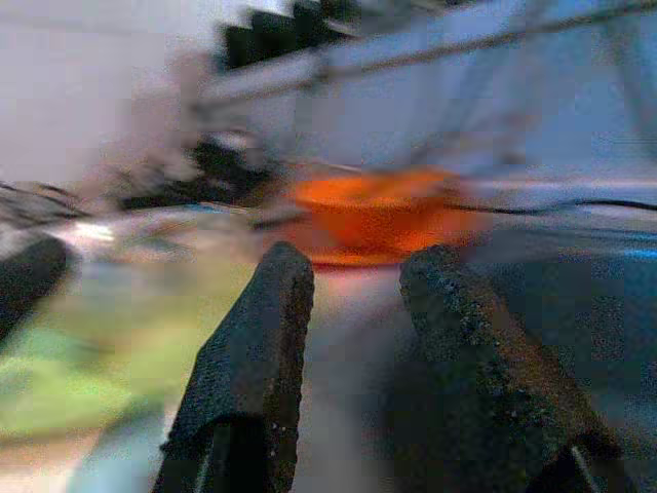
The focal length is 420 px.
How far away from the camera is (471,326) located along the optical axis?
68 mm

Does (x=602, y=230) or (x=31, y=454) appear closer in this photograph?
(x=31, y=454)

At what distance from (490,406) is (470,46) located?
1.562ft

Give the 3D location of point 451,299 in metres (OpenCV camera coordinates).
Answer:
(0.023, 0.010, 0.076)

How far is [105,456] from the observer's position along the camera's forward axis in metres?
0.162

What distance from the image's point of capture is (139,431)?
172 millimetres

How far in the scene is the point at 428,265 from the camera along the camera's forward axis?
9.2 centimetres

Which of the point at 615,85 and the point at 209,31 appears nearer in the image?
the point at 615,85

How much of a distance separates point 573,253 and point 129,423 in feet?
1.171

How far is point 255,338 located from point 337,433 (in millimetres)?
126

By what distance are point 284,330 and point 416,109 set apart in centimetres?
49.3

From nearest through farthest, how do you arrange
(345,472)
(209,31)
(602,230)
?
(345,472), (602,230), (209,31)

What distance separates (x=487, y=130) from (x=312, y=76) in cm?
27.2

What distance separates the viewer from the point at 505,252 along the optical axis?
1.222 feet

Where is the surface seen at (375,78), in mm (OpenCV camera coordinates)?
(63, -218, 538)

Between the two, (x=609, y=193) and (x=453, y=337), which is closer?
(x=453, y=337)

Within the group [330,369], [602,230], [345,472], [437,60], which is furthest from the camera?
[437,60]

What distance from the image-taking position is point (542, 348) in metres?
0.065

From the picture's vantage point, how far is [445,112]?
1.599 ft

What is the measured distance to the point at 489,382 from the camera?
63 mm

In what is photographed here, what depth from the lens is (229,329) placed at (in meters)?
0.068

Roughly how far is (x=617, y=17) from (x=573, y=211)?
18.0cm

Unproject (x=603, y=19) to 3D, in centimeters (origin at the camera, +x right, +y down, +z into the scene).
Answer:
(25.3, -20.7, 37.5)
